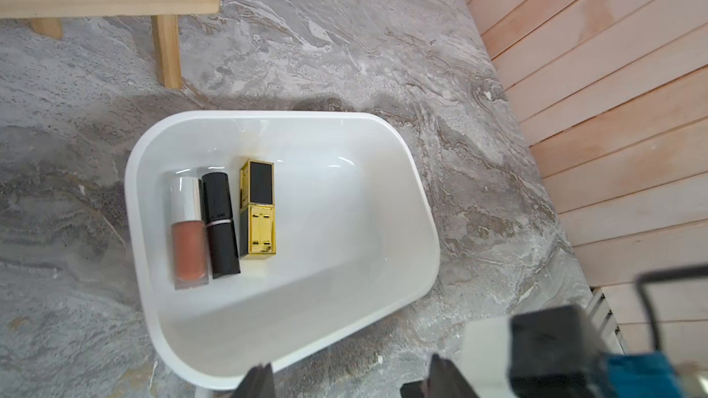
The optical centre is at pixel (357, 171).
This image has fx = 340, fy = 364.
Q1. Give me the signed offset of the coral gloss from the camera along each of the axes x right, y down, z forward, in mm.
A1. (-113, 34, 237)

